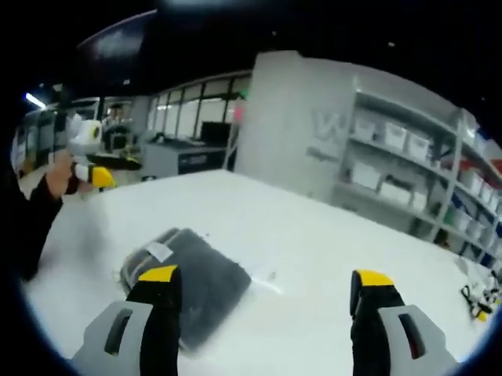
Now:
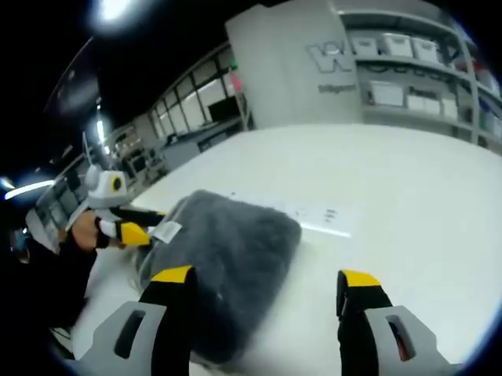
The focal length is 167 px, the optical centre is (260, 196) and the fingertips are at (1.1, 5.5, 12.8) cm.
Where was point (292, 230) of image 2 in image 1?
[245, 281]
